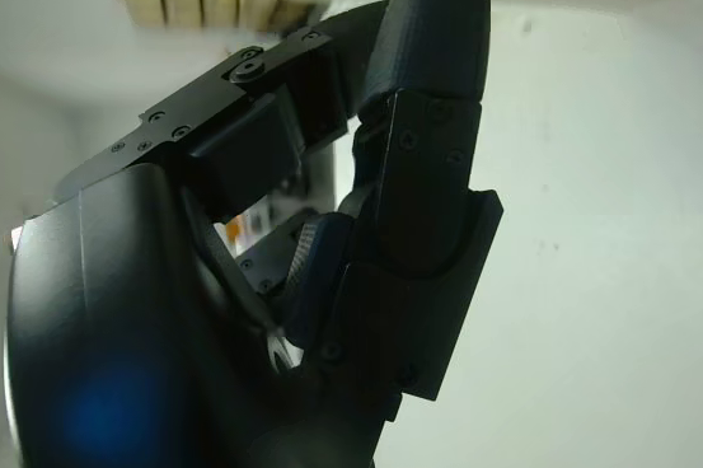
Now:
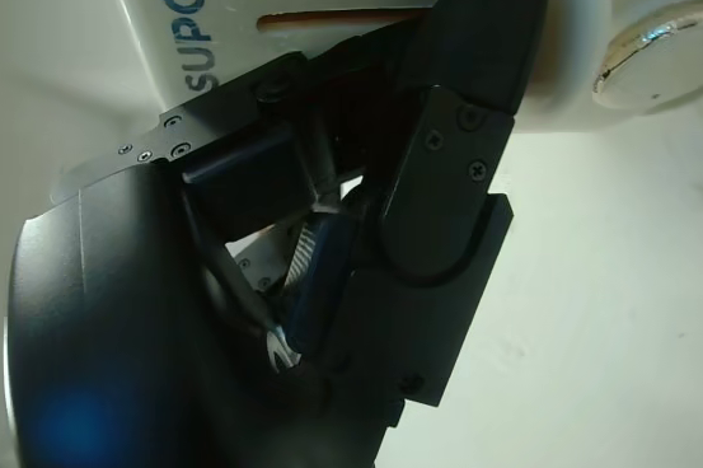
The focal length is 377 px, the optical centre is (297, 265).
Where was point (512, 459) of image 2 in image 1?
[603, 315]
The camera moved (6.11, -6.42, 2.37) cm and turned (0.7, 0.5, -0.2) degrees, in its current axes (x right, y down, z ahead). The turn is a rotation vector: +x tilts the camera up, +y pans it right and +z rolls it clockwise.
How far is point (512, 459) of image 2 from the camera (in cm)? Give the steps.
In image 1: (603, 315)
Lens distortion: small
With the camera's turn undone = (603, 315) rotated by (-0.7, -0.5, 0.2) degrees = (598, 320)
Parallax in y = 320 - 459 = -139 px
Pixels from centre = 320 - 265 = 55 px
Depth = (focal length * move down - pixels from centre * move ahead) / parallax = (377 * (-6.42) - 55 * 2.37) / (-139) = (-2420.34 - 130.35) / (-139) = -2550.69 / (-139) = 18.4 cm
